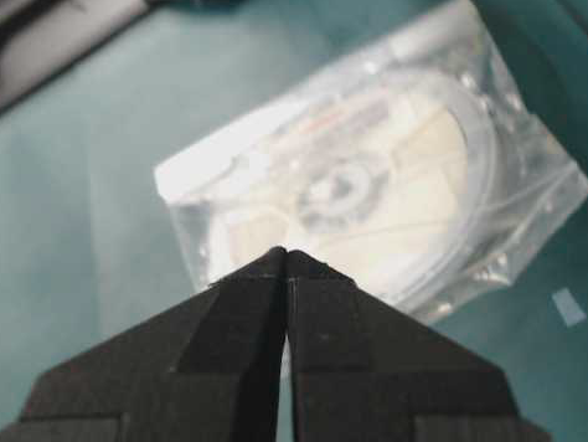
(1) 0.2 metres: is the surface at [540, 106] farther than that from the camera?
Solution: yes
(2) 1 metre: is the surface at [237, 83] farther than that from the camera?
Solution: no
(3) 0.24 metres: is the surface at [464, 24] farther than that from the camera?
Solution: yes
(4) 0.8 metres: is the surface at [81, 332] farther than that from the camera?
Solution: no
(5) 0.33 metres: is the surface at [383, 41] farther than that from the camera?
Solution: yes
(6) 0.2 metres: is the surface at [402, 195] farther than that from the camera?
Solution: yes
